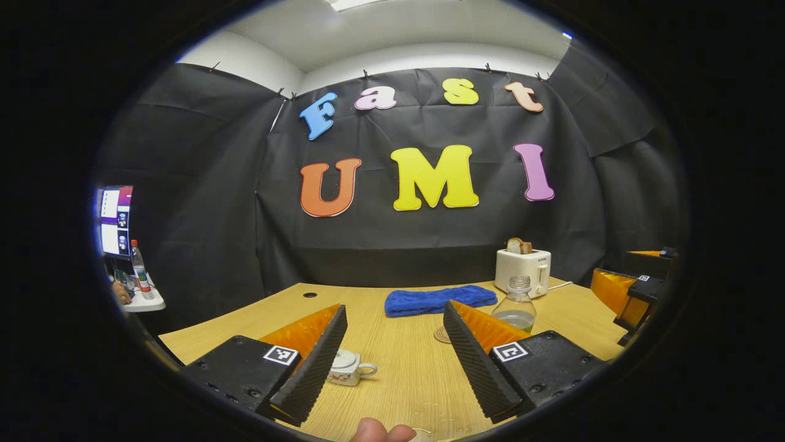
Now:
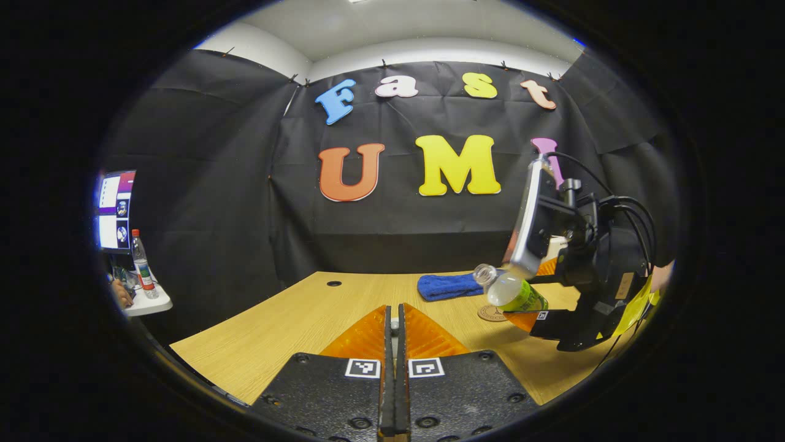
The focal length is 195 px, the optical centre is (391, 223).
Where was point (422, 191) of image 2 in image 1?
[396, 206]
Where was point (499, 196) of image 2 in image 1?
[478, 209]
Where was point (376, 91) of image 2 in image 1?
[356, 104]
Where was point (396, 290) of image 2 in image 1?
[364, 304]
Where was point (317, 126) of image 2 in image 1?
[300, 142]
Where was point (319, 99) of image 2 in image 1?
[302, 114]
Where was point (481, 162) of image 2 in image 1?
[457, 173]
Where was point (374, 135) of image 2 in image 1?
[352, 149]
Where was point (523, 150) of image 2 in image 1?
[505, 158]
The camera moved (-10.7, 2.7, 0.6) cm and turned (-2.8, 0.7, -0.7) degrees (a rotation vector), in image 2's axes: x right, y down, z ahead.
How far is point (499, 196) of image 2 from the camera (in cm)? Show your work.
Same point in image 1: (478, 209)
Lens distortion: too large to triangulate
Estimated depth ≈ 67.3 cm
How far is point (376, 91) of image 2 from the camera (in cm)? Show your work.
Same point in image 1: (356, 104)
Lens distortion: too large to triangulate
Estimated depth ≈ 80.5 cm
